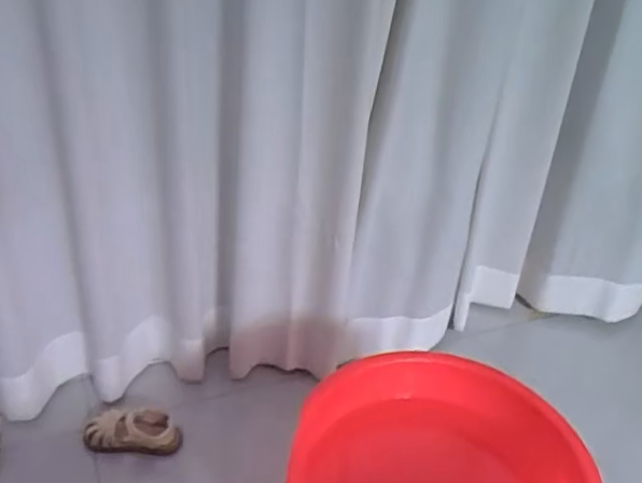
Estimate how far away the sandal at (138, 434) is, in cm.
98.6
